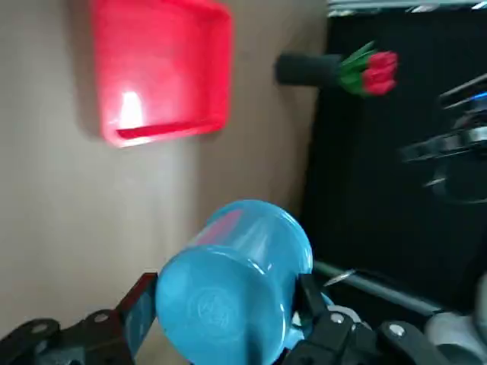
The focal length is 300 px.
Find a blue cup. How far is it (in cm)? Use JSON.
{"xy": [225, 292], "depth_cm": 12.7}
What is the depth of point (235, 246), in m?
0.127
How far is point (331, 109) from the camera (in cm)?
124.6
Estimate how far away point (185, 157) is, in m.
0.678
